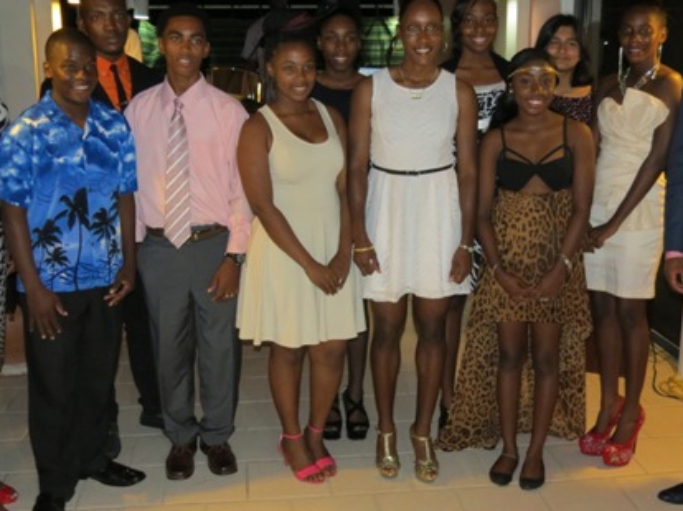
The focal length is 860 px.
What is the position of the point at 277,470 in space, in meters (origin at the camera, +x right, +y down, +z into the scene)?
(-0.24, 0.81, 3.25)

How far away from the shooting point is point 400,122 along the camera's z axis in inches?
113

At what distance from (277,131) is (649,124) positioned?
51.5 inches

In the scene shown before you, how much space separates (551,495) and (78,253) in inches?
70.9

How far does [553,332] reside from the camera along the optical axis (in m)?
2.98

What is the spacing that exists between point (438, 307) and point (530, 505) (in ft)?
2.45

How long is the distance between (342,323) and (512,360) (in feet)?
2.01

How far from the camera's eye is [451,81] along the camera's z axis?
2.92 meters

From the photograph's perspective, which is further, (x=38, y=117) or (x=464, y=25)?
(x=464, y=25)

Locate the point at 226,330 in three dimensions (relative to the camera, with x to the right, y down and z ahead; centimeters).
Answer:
(-40, 26, 304)

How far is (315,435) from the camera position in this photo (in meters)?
3.20

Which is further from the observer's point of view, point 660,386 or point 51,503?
point 660,386

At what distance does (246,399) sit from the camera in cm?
399

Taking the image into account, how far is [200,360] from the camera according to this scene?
3096 millimetres

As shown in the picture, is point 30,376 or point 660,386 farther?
point 660,386

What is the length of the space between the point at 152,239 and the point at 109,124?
439 millimetres

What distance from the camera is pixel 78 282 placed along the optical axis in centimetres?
272

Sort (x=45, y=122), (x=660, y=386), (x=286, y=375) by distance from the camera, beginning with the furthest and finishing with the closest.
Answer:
(x=660, y=386) → (x=286, y=375) → (x=45, y=122)

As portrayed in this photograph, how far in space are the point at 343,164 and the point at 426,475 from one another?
3.80 feet

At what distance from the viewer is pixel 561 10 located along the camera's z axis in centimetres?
563

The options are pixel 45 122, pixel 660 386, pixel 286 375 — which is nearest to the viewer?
pixel 45 122

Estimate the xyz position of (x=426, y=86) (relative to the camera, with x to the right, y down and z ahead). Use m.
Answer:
(0.29, -0.57, 2.89)

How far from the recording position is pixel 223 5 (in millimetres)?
12157
